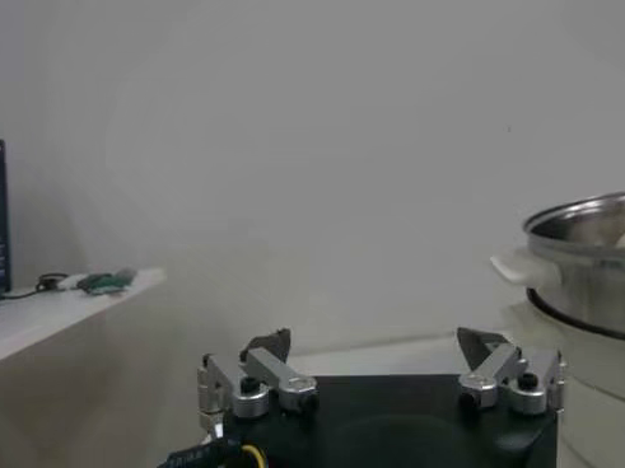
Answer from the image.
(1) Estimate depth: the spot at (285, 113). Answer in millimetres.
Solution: The spot at (285, 113) lies at roughly 694 millimetres from the camera.
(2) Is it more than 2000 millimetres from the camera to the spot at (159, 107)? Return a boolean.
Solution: False
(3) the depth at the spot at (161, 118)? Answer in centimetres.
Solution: Measured from the camera, the spot at (161, 118) is 74.5 centimetres away.
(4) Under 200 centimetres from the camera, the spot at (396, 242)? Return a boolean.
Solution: True
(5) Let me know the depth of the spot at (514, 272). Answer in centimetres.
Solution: The depth of the spot at (514, 272) is 35.4 centimetres.
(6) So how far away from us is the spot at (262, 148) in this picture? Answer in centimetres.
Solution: The distance from the camera to the spot at (262, 148) is 71.3 centimetres.
